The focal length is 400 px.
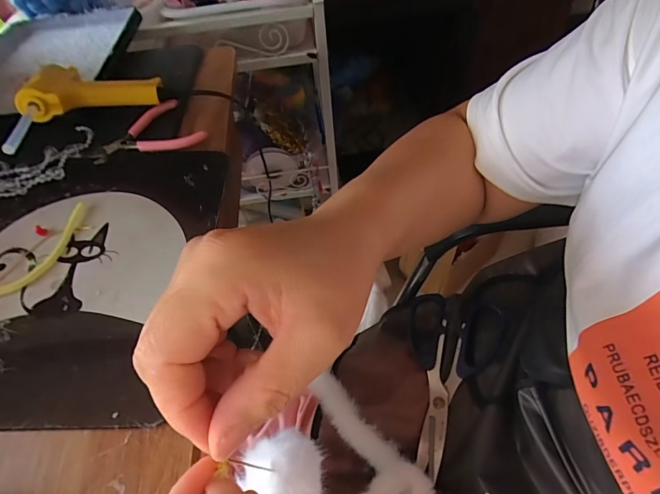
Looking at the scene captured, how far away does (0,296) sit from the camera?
0.967 feet

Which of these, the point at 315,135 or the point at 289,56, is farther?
the point at 315,135

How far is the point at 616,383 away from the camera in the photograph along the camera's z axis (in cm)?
21.4

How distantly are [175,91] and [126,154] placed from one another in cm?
9.0

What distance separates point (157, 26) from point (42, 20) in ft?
0.512

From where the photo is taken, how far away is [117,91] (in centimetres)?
40.7

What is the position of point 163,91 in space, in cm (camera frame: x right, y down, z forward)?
(-17.1, -15.8, 41.6)

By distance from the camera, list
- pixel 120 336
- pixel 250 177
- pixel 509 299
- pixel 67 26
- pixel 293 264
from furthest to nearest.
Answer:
1. pixel 250 177
2. pixel 67 26
3. pixel 509 299
4. pixel 120 336
5. pixel 293 264

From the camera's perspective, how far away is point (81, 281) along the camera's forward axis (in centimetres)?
29.9

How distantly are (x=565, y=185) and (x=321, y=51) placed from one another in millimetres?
502

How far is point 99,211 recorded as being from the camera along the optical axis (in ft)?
1.108

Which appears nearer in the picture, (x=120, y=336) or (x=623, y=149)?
(x=623, y=149)

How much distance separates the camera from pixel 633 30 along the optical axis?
21.5 cm

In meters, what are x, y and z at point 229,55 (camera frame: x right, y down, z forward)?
(-0.121, -0.229, 0.492)

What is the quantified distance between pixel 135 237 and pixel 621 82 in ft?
1.110

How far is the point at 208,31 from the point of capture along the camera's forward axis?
617mm

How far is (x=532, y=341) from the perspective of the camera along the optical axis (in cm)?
34.2

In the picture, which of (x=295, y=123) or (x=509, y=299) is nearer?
(x=509, y=299)

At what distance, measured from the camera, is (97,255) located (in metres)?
0.314

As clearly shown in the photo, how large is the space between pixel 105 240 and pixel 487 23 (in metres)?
1.186

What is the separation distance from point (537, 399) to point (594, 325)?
105 millimetres

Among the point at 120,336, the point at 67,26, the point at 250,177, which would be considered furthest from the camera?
the point at 250,177

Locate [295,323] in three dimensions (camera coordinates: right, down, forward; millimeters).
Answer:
(-13, 28, 144)
